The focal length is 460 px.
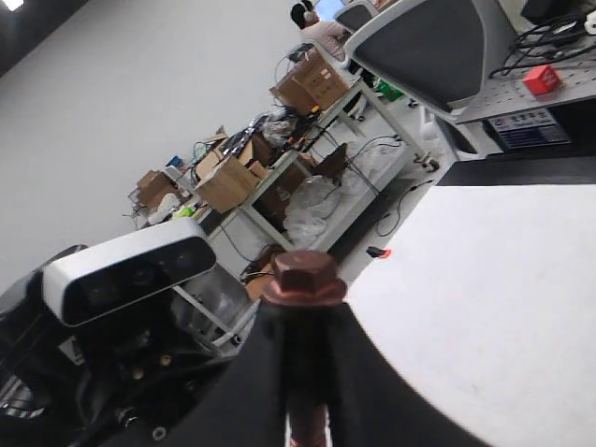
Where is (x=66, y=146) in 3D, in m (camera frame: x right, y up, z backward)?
(-1.752, 0.588, -3.513)

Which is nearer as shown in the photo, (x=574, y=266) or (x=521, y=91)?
(x=574, y=266)

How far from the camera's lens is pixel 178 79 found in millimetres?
3688

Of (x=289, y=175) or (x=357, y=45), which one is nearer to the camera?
(x=357, y=45)

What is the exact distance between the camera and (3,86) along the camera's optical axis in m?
3.405

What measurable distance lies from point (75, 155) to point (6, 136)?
479 millimetres

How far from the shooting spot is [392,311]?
686mm

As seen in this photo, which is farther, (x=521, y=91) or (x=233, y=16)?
(x=233, y=16)

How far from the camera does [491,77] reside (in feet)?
2.797

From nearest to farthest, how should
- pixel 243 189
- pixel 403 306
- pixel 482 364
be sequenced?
pixel 482 364 → pixel 403 306 → pixel 243 189

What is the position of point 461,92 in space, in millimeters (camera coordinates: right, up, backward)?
(474, 381, -1323)

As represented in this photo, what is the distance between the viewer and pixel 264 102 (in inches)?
151.96

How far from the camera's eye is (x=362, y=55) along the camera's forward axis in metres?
1.345

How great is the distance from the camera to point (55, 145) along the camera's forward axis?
349.4cm

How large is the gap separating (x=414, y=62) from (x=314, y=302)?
131.6 cm

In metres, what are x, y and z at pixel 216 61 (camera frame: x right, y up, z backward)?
(-0.668, 1.336, -3.754)

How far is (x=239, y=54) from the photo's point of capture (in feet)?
12.459

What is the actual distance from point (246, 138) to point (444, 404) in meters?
2.373

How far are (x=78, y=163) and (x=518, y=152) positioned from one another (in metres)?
3.474

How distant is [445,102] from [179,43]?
9.489 ft

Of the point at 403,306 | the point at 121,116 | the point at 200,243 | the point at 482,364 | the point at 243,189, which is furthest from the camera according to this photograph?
the point at 121,116

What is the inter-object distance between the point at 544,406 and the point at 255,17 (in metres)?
3.948

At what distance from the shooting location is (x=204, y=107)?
3741mm
